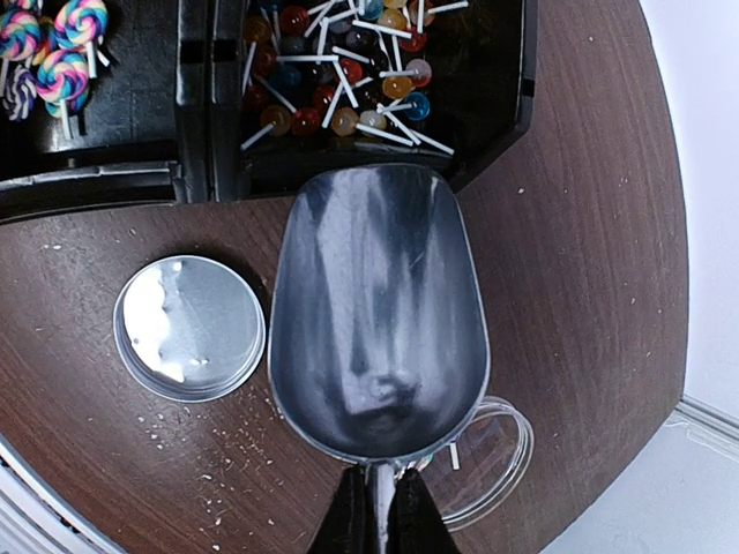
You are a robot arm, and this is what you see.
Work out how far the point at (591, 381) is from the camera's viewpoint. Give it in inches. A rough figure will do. 15 inches
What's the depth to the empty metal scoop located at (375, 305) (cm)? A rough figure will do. 12 centimeters
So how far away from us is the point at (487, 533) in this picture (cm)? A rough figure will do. 37 centimeters
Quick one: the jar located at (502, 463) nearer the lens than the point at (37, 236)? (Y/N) N
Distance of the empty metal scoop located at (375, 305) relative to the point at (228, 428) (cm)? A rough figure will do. 17 centimeters
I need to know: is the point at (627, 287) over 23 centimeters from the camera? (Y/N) Y
